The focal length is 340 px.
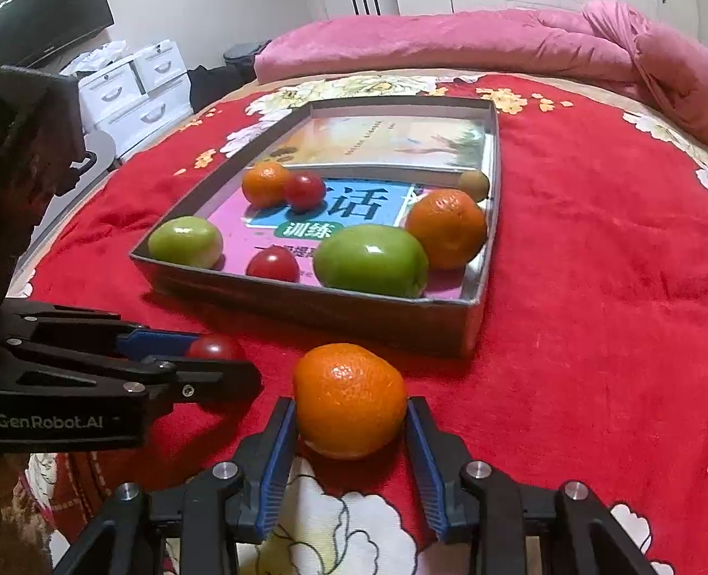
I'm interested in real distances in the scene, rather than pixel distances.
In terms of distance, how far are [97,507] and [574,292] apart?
282 mm

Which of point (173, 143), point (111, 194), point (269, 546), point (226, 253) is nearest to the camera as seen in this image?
point (269, 546)

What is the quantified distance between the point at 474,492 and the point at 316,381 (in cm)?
5.8

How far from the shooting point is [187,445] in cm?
13.2

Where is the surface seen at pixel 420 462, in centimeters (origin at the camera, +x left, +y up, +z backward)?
(-1.9, -5.0, -8.5)

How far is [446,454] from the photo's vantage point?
8.0cm

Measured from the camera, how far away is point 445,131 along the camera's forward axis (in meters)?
0.295

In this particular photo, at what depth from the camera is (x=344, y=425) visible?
9.4 cm

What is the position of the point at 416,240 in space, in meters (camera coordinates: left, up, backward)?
(-0.028, 0.021, -0.149)

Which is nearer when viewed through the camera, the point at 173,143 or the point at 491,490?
the point at 491,490

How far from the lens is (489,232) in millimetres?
149

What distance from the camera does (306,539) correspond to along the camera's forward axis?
0.323 feet

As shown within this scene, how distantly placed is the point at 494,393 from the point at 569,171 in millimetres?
208

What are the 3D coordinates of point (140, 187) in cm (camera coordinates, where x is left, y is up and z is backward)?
(28.3, 14.1, -36.9)

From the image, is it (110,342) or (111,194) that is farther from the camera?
(111,194)

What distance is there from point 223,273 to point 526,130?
31.0 cm

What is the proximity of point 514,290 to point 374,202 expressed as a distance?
119 mm

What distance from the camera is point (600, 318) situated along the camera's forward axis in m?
0.132

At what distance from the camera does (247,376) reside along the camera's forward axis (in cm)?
13.9

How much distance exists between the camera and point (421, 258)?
0.146m

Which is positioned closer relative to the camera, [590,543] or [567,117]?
[590,543]

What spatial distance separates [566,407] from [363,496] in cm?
8.7

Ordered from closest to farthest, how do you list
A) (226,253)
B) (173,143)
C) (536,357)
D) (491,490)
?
1. (491,490)
2. (536,357)
3. (226,253)
4. (173,143)
